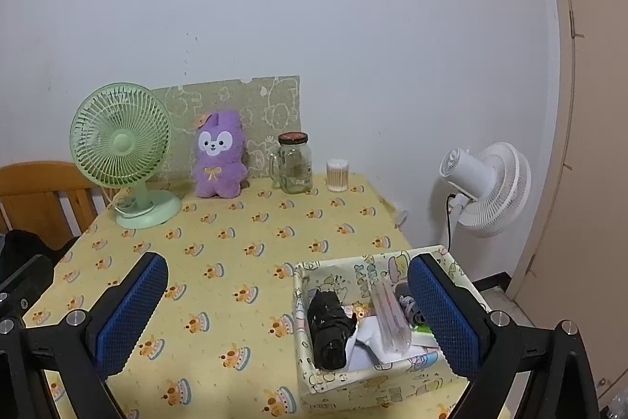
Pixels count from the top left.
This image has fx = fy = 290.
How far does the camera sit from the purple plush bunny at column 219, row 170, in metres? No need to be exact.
0.70 metres

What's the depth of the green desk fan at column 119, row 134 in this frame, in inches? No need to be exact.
19 inches

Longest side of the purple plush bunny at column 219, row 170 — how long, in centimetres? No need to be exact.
22 centimetres

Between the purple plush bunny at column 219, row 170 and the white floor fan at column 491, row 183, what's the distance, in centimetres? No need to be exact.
74 centimetres

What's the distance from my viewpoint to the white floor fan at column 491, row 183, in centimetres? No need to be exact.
67 centimetres

